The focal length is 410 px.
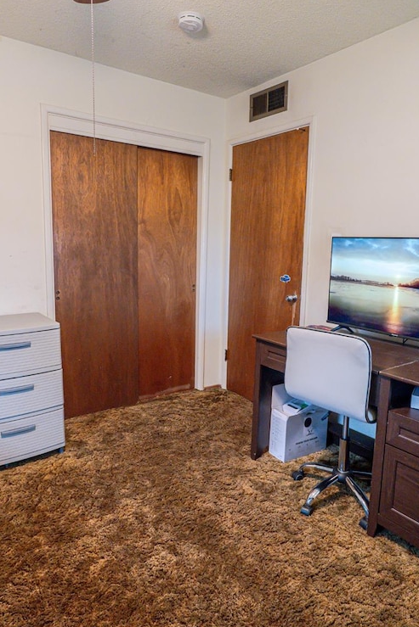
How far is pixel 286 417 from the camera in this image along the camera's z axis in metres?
2.43

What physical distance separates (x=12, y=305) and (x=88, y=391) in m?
0.85

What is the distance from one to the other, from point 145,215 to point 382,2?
6.56 ft

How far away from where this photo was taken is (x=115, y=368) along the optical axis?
321cm

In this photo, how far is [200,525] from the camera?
193cm

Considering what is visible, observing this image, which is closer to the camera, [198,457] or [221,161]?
[198,457]

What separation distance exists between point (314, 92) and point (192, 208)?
4.25 ft

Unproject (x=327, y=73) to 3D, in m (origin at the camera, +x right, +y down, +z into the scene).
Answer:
(0.76, -1.55, 2.55)

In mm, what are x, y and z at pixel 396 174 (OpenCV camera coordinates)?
(1058, -790, 2238)

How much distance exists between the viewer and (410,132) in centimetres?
215

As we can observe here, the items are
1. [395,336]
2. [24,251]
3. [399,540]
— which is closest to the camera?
[399,540]

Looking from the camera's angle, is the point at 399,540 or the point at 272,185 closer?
the point at 399,540

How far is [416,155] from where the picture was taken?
7.02ft

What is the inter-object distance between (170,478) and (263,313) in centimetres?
144

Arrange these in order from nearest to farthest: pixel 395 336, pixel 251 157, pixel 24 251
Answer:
pixel 395 336, pixel 24 251, pixel 251 157

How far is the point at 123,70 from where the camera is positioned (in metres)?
2.89

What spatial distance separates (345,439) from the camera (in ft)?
7.01

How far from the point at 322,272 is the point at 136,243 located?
1431 mm

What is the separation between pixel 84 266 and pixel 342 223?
1821 mm

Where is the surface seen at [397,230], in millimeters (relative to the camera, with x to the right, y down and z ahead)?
(1069, -475, 2259)

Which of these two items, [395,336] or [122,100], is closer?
[395,336]

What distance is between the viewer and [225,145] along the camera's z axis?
346 centimetres

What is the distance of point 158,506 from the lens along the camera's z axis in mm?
2061
